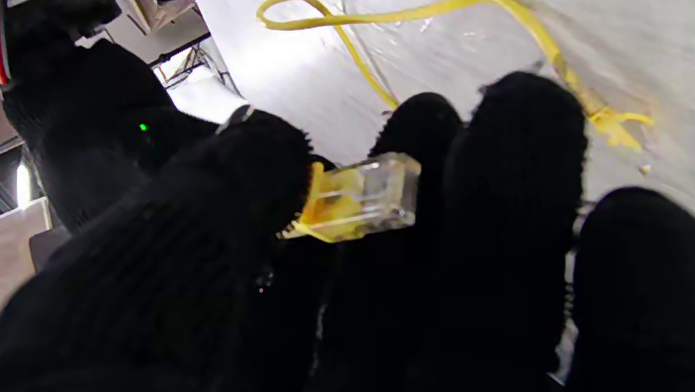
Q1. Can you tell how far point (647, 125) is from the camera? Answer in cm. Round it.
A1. Approximately 20 centimetres.

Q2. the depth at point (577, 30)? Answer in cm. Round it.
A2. Approximately 20 centimetres.

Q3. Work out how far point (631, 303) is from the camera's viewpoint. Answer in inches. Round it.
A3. Approximately 4 inches.

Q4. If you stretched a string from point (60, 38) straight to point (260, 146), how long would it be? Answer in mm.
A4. Approximately 143 millimetres.

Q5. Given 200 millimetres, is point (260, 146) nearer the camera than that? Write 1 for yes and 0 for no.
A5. 1

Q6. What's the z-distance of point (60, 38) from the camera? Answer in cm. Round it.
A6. Approximately 19 centimetres.

